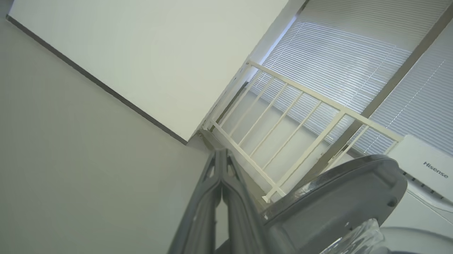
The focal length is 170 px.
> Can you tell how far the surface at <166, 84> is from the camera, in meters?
1.45 metres.
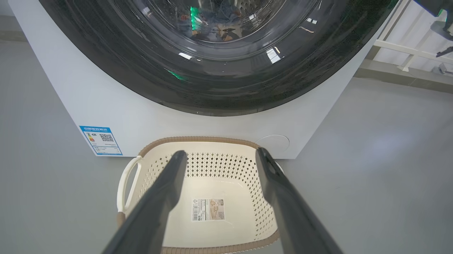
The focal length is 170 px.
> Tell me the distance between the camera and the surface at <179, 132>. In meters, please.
0.40 metres.
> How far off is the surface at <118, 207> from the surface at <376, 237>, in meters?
0.58 metres.
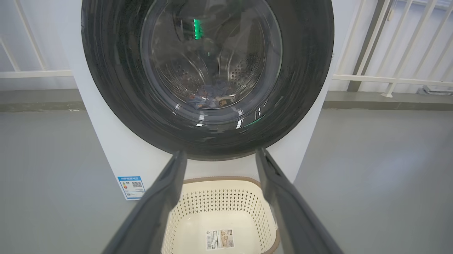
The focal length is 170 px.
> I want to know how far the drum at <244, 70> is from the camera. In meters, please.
0.41 metres.
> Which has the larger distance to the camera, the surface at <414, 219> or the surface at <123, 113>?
The surface at <414, 219>.
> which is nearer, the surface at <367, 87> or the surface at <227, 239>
The surface at <227, 239>.
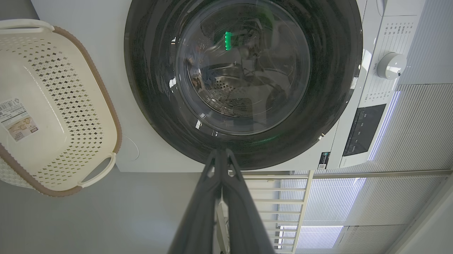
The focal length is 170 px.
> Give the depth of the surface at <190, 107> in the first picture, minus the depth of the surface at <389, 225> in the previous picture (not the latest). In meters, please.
0.96 metres.
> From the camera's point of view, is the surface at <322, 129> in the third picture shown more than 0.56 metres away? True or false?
True.
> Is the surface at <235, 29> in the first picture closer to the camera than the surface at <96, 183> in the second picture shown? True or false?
False.
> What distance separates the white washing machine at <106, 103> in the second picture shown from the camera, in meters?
0.33 metres.
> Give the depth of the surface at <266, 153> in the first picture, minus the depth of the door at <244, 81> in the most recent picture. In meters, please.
0.96 metres.
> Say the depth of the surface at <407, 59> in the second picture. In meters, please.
1.20 metres.
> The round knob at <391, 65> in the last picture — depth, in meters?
0.31 metres.
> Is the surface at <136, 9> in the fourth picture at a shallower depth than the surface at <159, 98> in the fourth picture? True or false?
True.
